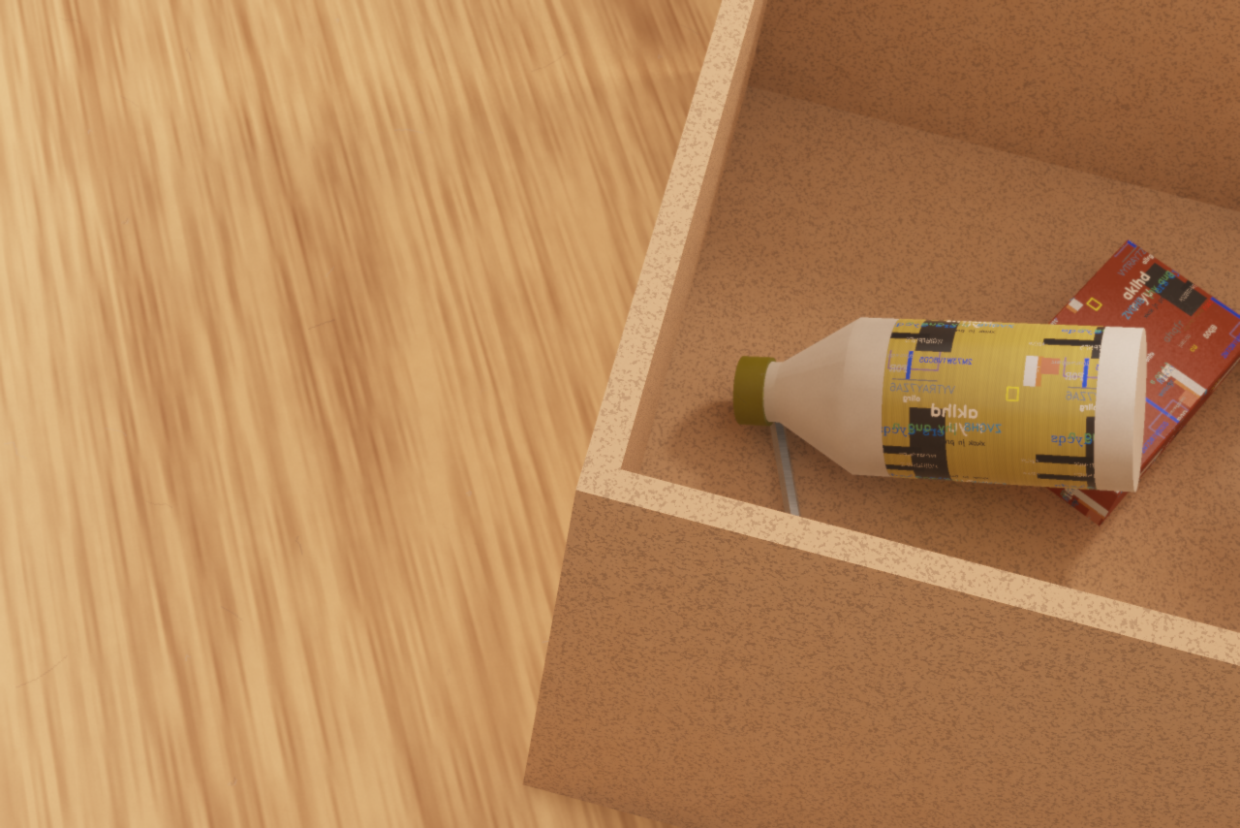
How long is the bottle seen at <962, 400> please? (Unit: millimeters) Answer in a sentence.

I make the bottle seen at <962, 400> about 171mm.

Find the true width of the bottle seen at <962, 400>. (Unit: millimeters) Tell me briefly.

Best guess: 66mm.

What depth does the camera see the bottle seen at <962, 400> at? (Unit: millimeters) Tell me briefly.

Looks like 820mm.

